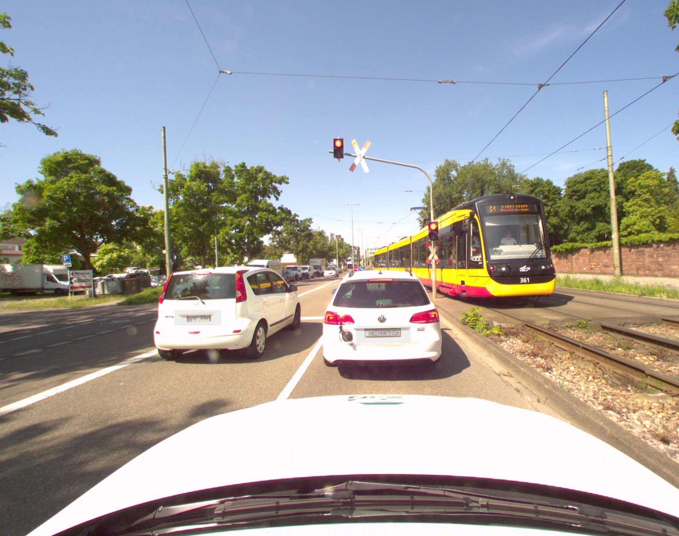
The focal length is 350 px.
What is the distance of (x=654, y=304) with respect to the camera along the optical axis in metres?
8.78

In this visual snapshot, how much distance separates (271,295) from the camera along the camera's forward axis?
6724 mm

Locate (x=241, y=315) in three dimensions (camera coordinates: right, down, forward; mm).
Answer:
(-1511, 748, 5690)

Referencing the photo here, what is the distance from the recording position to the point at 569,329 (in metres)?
7.10

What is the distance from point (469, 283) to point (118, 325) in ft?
36.2

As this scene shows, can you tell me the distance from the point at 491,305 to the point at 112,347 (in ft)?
31.9

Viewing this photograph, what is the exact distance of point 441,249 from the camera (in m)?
13.5

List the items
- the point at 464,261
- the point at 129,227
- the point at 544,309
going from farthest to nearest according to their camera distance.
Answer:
the point at 129,227 > the point at 464,261 > the point at 544,309

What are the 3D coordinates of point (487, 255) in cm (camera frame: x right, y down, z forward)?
(455, -37, 1018)

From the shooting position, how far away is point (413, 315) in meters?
4.52

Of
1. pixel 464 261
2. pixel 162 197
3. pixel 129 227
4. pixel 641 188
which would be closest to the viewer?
pixel 464 261

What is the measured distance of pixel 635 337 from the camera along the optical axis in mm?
5957

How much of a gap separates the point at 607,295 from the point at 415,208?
1539cm

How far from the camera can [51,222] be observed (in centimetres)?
2226

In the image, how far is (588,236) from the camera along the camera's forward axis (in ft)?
235

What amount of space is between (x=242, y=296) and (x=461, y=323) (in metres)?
4.81

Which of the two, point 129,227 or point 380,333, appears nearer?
point 380,333

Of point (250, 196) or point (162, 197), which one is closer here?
point (162, 197)

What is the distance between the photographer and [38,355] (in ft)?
24.4

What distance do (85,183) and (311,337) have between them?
2219 cm

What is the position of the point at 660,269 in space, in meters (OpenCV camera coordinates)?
(16.50, 0.07, 16.32)

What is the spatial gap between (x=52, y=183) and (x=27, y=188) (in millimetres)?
1344
